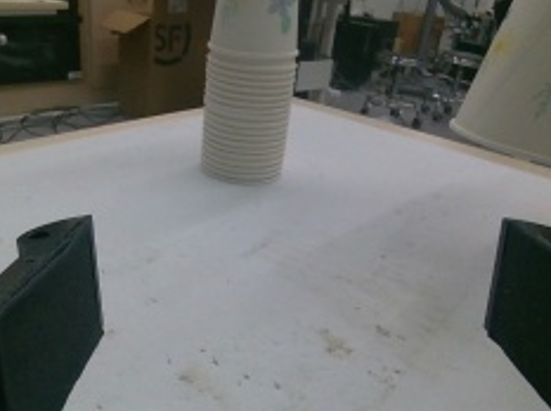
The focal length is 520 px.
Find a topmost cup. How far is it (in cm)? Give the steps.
Position in the image: (254, 27)
Endpoints: (217, 3), (295, 6)
Span in pixels = √((295 - 217)² + (6 - 3)²) = 78 px
Real span ≈ 5.8 cm
Distance from the camera = focal length · real span / span in pixels = 520 · 5.8 / 78 = 38.7 cm
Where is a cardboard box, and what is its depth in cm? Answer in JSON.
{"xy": [166, 36], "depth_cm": 259.8}
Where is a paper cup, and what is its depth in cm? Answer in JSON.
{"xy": [530, 105], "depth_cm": 24.5}
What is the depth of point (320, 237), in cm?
35.6
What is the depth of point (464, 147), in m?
0.608
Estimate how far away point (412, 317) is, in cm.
28.1
